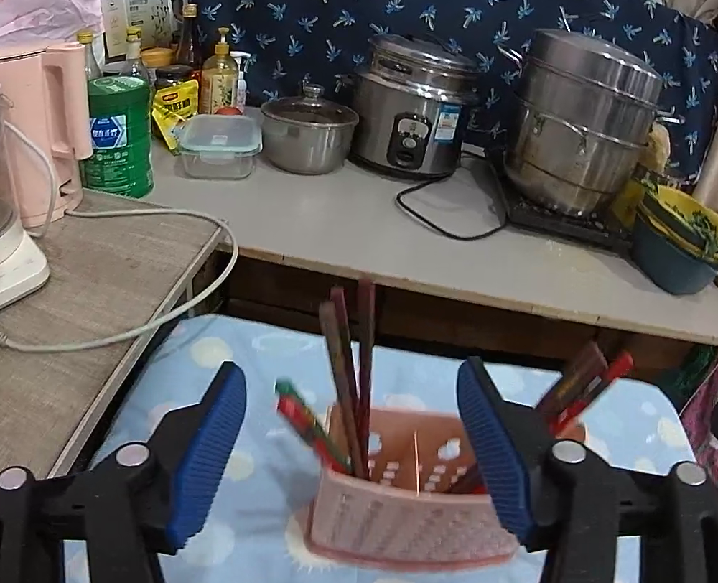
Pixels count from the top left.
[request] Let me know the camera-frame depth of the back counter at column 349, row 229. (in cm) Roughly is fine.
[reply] I'd say 67 cm.
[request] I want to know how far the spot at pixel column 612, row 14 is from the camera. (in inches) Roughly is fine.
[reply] Close to 31 in.
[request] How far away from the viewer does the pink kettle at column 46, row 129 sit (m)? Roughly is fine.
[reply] It's 0.43 m away.
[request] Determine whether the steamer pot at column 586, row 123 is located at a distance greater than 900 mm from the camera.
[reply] No
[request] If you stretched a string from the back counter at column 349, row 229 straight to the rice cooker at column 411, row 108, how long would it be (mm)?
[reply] They're about 272 mm apart.
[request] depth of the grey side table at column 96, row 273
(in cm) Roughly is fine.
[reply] Looks like 45 cm.
